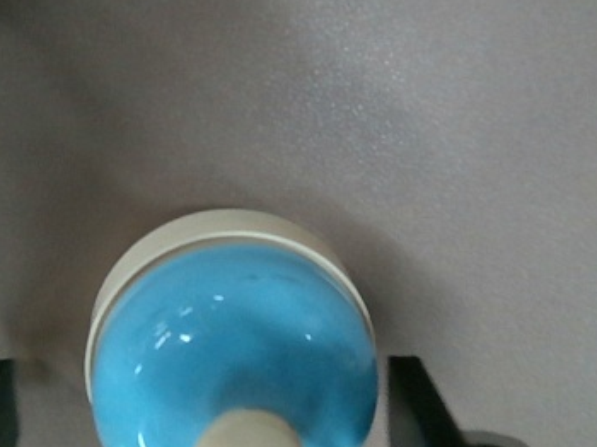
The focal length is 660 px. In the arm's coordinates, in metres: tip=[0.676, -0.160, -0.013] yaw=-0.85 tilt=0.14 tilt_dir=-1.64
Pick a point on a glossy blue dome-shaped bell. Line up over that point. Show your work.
Glossy blue dome-shaped bell: pixel (231, 360)
Where the gripper would land: (201, 372)
Offset right in the image ≈ 0.004 m
Offset up in the image ≈ 0.027 m
Image right, in the arm's axes = (cos(yaw), sin(yaw)) = (cos(-0.85), sin(-0.85)) = (0.660, -0.751)
Image up, in the arm's axes = (-sin(yaw), cos(yaw)) = (0.751, 0.660)
Move = offset right * image right + offset up * image up = 0.004 * (0.660, -0.751) + 0.027 * (0.751, 0.660) = (0.023, 0.015) m
Goal = tip + move = (0.676, -0.160) + (0.023, 0.015) = (0.699, -0.145) m
Length of the move = sqrt(0.023^2 + 0.015^2) = 0.027 m
Lined up to begin with (within 0.02 m)? 0.027 >= 0.02, so no
